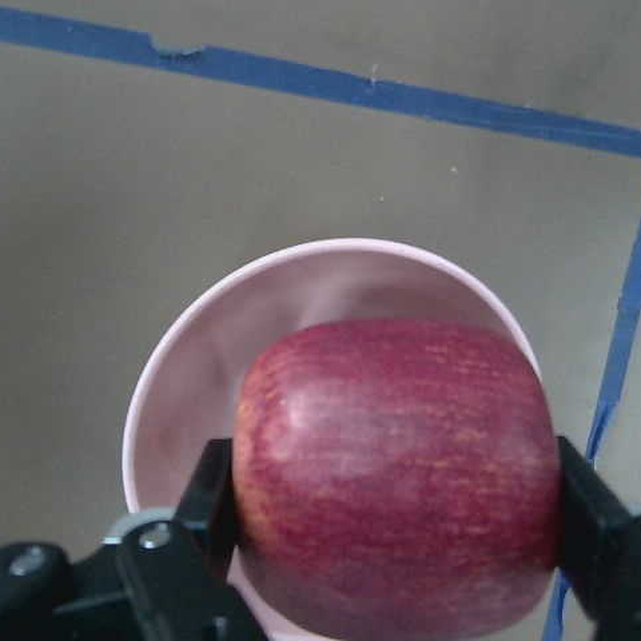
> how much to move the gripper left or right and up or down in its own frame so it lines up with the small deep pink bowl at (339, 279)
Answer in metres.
Go 0.013 m left and 0.043 m up.
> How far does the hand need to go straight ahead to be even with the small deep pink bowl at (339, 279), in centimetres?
It's 4.1 cm.
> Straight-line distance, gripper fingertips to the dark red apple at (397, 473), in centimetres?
It measures 3.5 cm.
